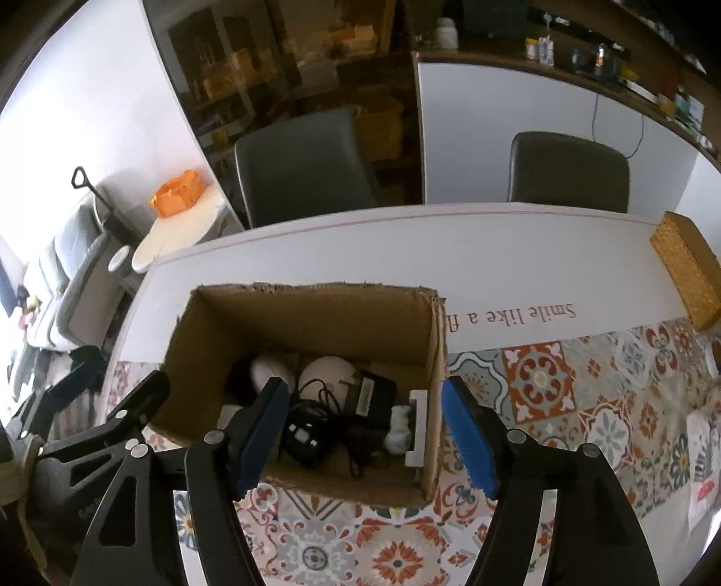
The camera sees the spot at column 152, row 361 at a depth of 39.3 cm.
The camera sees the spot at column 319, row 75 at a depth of 70.3 cm.
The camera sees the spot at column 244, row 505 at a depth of 25.5 cm.
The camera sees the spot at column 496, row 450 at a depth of 7.2 cm.
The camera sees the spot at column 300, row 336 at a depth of 29.0 cm.
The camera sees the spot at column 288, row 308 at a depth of 24.3 cm.
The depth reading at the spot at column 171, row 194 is 110.5 cm.
